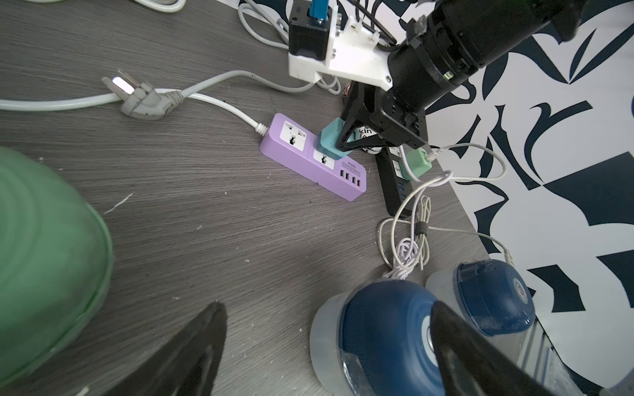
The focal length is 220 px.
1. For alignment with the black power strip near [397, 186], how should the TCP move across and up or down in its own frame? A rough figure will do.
5 inches to the right / 3 inches down.
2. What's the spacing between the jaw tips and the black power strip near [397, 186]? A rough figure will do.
13 inches.
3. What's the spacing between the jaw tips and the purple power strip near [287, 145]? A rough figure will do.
8 inches.
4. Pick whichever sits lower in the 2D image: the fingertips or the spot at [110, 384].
The spot at [110, 384].
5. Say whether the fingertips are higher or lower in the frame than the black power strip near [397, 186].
Lower.
